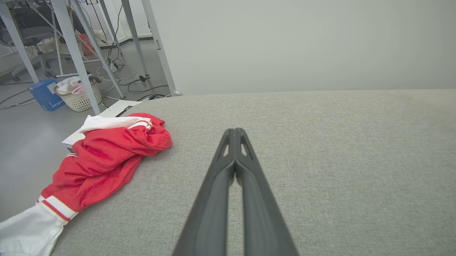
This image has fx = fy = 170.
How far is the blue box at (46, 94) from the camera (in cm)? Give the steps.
Physical span ~ 21.1 cm
Edge pixels: (40, 81), (53, 110)
Span in the image = sqrt((53 - 40)**2 + (110 - 81)**2) = 32 px
Distance from the camera = focal length * physical span / span in the image = 170 * 21.1 / 32 = 112.1 cm
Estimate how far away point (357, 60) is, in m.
0.57
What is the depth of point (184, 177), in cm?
26.0
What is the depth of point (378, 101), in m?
0.37
